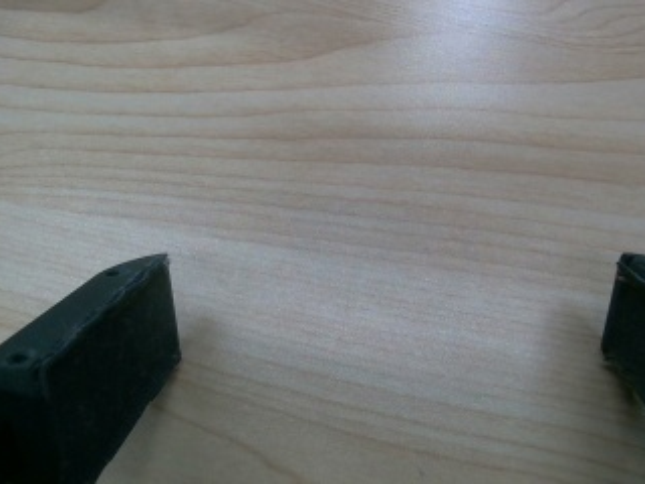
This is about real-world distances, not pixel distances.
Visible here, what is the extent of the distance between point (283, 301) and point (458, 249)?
43mm

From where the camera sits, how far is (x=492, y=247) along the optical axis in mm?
103

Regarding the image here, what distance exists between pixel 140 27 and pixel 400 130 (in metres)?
0.095

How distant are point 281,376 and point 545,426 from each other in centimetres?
5.5

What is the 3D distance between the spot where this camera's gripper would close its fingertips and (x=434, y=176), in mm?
27

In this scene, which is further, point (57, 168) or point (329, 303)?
point (57, 168)

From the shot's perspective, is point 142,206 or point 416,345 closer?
point 416,345

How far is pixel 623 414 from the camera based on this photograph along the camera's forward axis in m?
0.084

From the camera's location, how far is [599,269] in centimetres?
9.8

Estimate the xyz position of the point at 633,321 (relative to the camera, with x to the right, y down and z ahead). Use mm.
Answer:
(53, 14, 71)

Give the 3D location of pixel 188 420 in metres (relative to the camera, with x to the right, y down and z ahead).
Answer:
(-0.027, 0.037, 0.092)

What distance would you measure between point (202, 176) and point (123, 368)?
0.062 meters

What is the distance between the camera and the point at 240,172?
0.119 metres

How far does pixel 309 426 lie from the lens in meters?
0.089

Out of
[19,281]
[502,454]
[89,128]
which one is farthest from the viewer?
[89,128]

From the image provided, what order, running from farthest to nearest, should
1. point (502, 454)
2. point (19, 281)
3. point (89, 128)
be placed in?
point (89, 128) > point (19, 281) > point (502, 454)

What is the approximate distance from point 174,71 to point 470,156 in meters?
0.093

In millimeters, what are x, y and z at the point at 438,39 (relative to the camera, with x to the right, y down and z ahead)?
(37, -64, 135)

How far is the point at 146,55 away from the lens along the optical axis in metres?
0.142

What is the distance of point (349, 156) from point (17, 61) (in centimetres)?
11.3

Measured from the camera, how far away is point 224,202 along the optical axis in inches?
4.52

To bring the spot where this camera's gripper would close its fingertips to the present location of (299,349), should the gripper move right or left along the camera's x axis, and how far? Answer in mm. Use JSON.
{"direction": "left", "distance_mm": 21}

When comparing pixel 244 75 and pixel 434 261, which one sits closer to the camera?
pixel 434 261

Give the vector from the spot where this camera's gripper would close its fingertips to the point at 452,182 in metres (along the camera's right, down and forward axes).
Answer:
(0.017, -0.022, 0.000)

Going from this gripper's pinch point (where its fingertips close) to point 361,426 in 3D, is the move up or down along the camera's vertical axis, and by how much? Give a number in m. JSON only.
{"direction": "down", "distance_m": 0.031}

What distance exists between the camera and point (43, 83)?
14.0cm

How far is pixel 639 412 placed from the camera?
0.084 m
